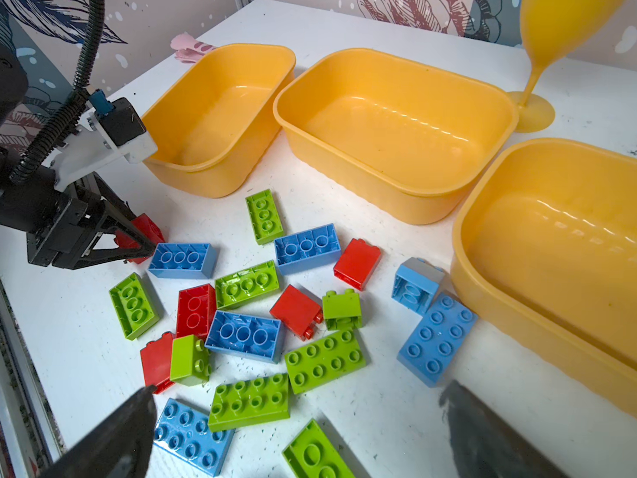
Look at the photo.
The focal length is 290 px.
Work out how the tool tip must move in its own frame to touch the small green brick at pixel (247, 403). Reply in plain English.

Move 0.042 metres left, 0.129 metres down and 0.088 metres forward.

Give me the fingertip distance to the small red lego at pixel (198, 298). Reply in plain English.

It's 0.215 metres.

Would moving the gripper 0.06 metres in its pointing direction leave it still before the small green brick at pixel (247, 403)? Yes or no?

Yes.

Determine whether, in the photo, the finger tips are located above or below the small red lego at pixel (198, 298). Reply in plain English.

In the photo, the finger tips are below the small red lego at pixel (198, 298).

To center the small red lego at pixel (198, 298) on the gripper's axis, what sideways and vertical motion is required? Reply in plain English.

To line the gripper up with the small red lego at pixel (198, 298) in its own frame, it should move 0.099 metres left and 0.094 metres down.

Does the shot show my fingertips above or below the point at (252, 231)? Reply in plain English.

In the shot, the fingertips are below the point at (252, 231).

